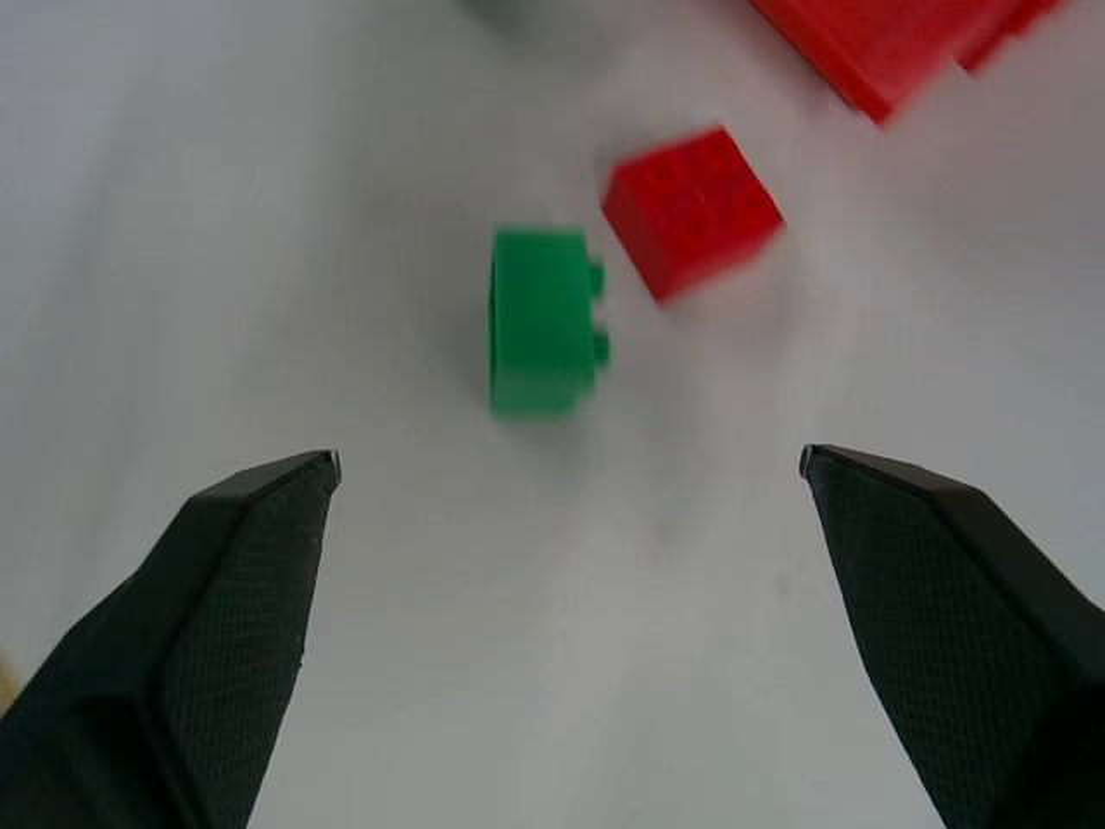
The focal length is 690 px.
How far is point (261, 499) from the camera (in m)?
0.076
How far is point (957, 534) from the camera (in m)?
0.070
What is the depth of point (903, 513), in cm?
7.8
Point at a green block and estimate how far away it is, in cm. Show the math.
Location: (549, 349)
Edges: (489, 322), (593, 322)
Size in the image = 593 − 489 = 104 px
True size ≈ 2.2 cm
Depth = focal length × true size / size in the image = 690 × 2.2 / 104 = 14.6 cm
